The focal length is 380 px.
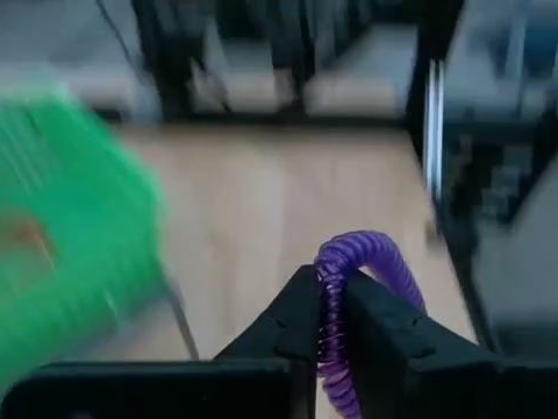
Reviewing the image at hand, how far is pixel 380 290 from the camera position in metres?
0.086

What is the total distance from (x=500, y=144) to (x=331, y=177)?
278 millimetres

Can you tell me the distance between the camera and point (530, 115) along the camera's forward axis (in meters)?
0.558

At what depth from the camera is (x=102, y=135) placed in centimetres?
19.9

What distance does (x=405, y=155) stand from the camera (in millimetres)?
526

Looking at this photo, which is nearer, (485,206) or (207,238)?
(207,238)

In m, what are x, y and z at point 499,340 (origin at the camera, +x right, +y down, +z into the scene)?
(0.205, 0.121, 0.337)

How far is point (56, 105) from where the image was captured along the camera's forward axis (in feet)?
0.777

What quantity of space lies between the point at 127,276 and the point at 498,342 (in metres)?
0.323

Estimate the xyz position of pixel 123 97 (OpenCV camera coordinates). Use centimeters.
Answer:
(-25.0, -18.1, 61.7)

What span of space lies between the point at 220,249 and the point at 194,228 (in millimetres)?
44

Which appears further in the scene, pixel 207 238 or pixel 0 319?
pixel 207 238

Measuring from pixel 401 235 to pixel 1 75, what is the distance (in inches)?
29.32

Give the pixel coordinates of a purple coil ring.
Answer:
[359, 247]

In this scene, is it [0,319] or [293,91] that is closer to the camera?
[0,319]

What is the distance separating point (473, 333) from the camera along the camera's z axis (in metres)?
0.338

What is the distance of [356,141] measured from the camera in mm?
550

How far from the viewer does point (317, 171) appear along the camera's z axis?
50.2 centimetres
